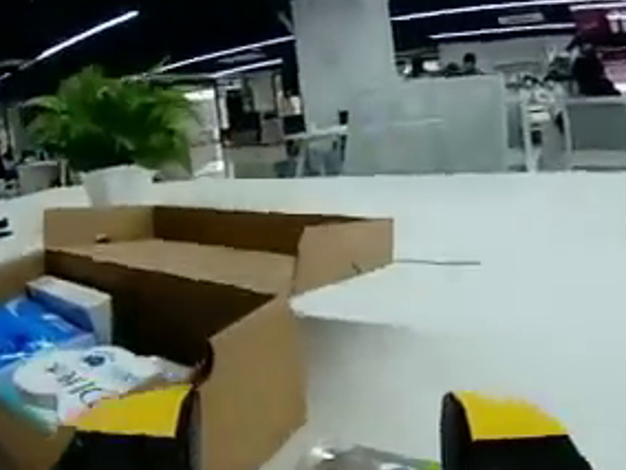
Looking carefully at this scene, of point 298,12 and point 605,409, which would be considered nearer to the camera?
point 605,409

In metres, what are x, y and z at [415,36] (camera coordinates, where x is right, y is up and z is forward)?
(1.186, 2.246, 4.859)

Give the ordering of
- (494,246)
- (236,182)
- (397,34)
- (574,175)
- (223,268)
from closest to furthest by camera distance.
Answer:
(223,268), (494,246), (574,175), (236,182), (397,34)

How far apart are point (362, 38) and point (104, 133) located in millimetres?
4978

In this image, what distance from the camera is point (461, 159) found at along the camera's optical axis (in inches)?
44.55

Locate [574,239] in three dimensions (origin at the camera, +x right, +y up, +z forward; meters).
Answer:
(0.329, -0.012, 0.520)

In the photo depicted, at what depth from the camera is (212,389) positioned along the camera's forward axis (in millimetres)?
202

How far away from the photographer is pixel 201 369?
20.1 cm

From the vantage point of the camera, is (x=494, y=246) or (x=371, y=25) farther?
(x=371, y=25)

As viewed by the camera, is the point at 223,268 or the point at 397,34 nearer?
the point at 223,268

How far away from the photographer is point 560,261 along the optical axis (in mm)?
459

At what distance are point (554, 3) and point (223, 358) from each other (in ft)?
18.302

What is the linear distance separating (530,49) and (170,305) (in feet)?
17.188

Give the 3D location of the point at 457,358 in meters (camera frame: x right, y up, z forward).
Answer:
(0.106, -0.092, 0.323)

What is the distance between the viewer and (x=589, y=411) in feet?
0.759

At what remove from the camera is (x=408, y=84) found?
1.193 m

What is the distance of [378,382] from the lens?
0.309m

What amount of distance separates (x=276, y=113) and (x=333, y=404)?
5141 millimetres

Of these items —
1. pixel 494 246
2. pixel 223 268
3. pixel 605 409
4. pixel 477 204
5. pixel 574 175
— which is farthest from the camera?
pixel 574 175

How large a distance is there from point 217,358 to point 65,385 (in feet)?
0.303

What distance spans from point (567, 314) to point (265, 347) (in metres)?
0.266

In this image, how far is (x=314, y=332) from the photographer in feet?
1.298

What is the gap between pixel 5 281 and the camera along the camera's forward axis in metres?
0.358
